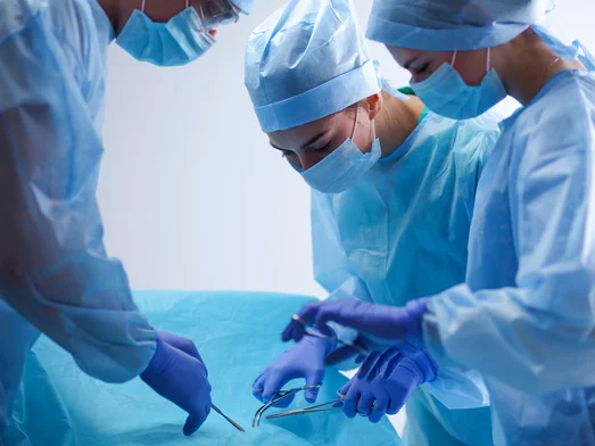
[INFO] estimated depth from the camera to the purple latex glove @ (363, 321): 1.4 m.
